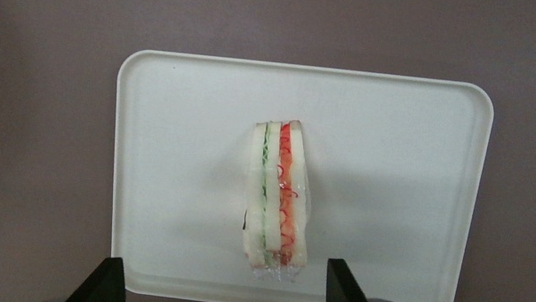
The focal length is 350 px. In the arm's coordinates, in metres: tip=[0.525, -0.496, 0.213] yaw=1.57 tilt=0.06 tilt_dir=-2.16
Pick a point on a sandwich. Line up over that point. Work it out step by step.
Sandwich: at (276, 197)
Where the gripper would land: (248, 189)
Gap right in the picture ≈ 0.026 m
Gap up in the picture ≈ -0.005 m
Picture right, in the arm's axes = (cos(yaw), sin(yaw)) = (cos(1.57), sin(1.57)) = (0.001, 1.000)
Picture up, in the arm's axes = (-sin(yaw), cos(yaw)) = (-1.000, 0.001)
Move = gap right × picture right + gap up × picture up = 0.026 × (0.001, 1.000) + (-0.005) × (-1.000, 0.001) = (0.005, 0.026) m
Target = tip + move = (0.525, -0.496) + (0.005, 0.026) = (0.530, -0.470) m
Distance to move = √(0.005² + 0.026²) = 0.026 m
Lined up already (within 0.02 m)? 0.026 ≥ 0.02, so no
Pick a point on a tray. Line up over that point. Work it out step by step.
Tray: at (189, 130)
Where the gripper would land: (248, 189)
Gap right in the picture ≈ -0.065 m
Gap up in the picture ≈ 0.049 m
Picture right, in the arm's axes = (cos(yaw), sin(yaw)) = (cos(1.57), sin(1.57)) = (0.001, 1.000)
Picture up, in the arm's axes = (-sin(yaw), cos(yaw)) = (-1.000, 0.001)
Move = gap right × picture right + gap up × picture up = -0.065 × (0.001, 1.000) + 0.049 × (-1.000, 0.001) = (-0.049, -0.065) m
Target = tip + move = (0.525, -0.496) + (-0.049, -0.065) = (0.476, -0.561) m
Distance to move = √((-0.049)² + (-0.065)²) = 0.081 m
Lined up already (within 0.02 m)? 0.081 ≥ 0.02, so no
